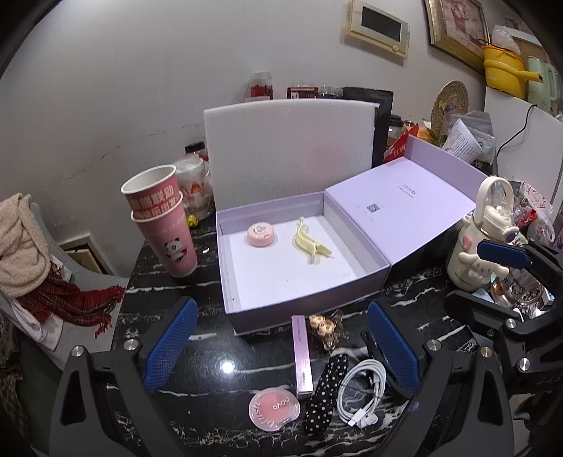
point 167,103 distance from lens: 18.1 inches
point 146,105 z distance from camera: 17.4 inches
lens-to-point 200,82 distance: 17.5 inches
